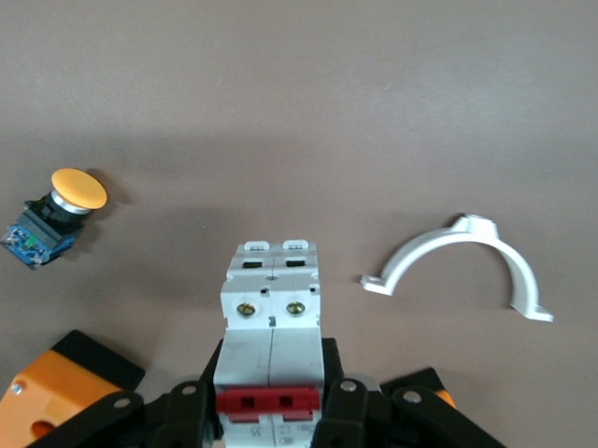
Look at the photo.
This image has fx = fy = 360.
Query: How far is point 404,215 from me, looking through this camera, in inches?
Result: 11.2 in
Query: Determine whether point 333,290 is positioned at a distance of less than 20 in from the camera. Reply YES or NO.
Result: YES
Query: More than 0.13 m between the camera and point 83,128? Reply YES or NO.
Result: YES
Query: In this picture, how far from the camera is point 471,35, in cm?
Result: 25.0 cm
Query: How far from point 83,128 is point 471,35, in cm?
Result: 29.2 cm
